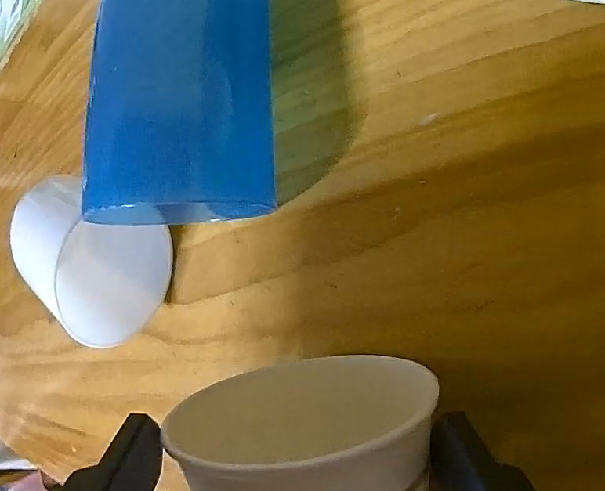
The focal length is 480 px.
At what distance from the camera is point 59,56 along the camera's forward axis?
30.9 cm

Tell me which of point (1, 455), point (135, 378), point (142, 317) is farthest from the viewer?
point (1, 455)

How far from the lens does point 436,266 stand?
5.21 inches

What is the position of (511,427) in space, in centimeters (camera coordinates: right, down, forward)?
(5.7, 4.9, 11.6)

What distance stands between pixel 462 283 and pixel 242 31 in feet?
0.33

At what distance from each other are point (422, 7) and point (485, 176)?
5.7 cm

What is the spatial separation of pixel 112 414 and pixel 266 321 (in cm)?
15.0

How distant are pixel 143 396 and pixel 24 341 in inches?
8.21

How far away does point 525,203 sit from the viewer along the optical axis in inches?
4.55

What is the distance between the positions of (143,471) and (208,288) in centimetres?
10.5

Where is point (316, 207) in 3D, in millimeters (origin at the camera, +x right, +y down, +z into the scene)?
(5, -13, 159)

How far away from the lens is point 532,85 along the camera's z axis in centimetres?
11.3

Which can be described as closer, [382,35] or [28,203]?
[382,35]

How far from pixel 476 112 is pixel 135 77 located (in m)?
0.10

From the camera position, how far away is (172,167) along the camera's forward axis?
126 millimetres

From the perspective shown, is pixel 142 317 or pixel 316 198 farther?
pixel 142 317

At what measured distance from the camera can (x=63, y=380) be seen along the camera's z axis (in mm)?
308

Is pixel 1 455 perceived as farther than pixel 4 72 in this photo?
Yes

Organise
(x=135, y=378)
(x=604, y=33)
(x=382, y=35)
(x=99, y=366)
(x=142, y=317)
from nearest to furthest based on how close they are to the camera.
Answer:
1. (x=604, y=33)
2. (x=382, y=35)
3. (x=142, y=317)
4. (x=135, y=378)
5. (x=99, y=366)

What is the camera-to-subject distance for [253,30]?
14.4 cm

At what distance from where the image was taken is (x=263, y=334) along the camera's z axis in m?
0.18

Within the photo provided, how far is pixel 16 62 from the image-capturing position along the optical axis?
389 mm

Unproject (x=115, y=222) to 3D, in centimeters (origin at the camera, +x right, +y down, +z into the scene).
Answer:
(-6.7, -0.9, 16.5)
